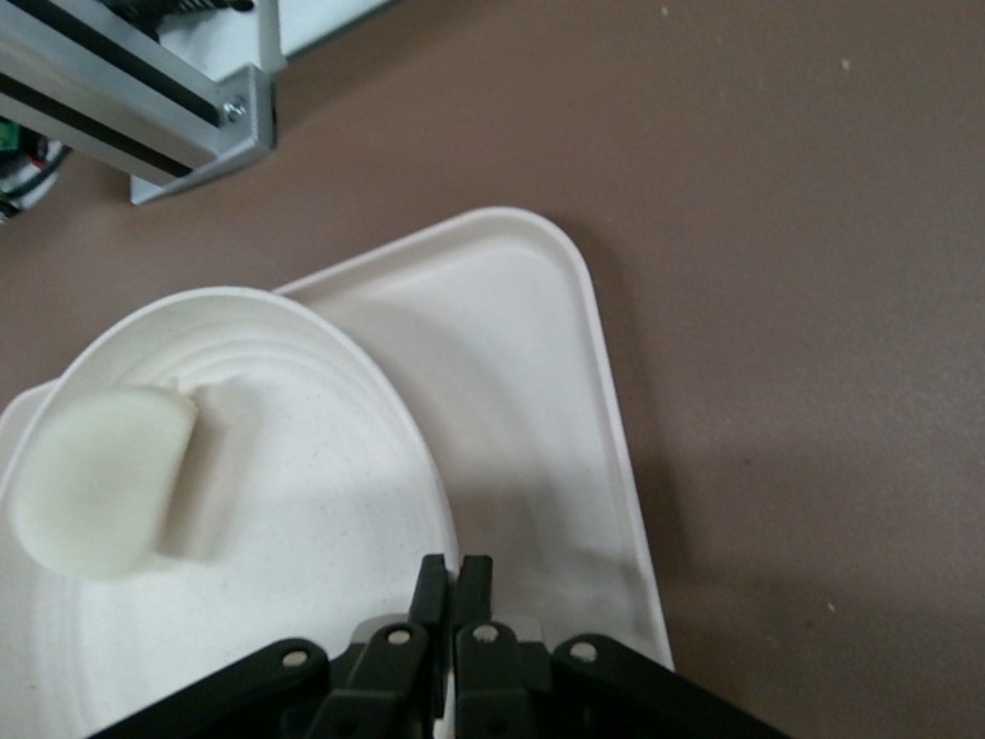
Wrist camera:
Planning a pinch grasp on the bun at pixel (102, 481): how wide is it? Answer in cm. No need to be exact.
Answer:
5 cm
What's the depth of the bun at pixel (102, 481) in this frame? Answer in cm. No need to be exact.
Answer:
20 cm
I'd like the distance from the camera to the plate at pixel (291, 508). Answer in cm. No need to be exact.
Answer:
20 cm
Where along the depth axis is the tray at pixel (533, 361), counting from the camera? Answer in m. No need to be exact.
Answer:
0.18 m
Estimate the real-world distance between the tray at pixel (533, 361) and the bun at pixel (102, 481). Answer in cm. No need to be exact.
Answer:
15 cm
